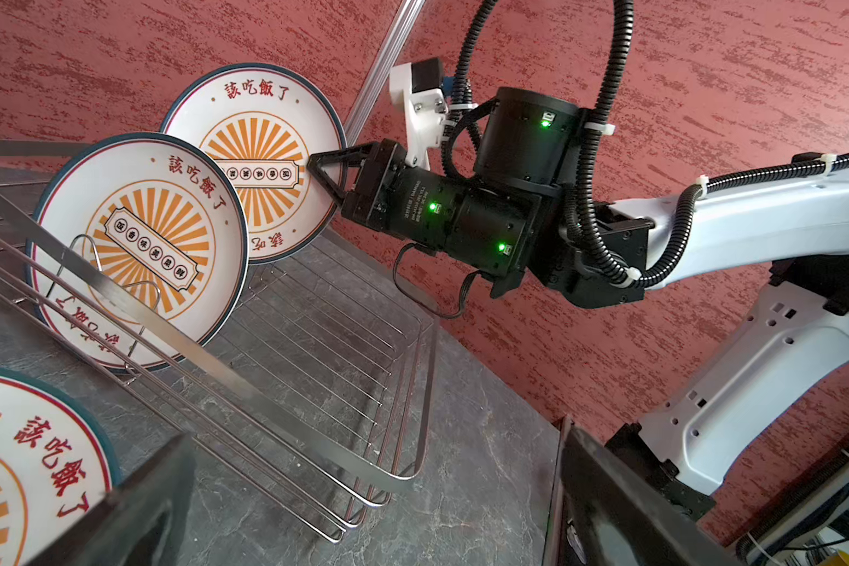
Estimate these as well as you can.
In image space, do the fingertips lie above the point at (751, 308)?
no
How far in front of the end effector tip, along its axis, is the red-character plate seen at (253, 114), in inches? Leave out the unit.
12.0
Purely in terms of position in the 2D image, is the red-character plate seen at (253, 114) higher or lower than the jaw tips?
higher
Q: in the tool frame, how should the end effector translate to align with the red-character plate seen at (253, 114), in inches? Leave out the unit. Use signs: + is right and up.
(-4.5, 1.2)
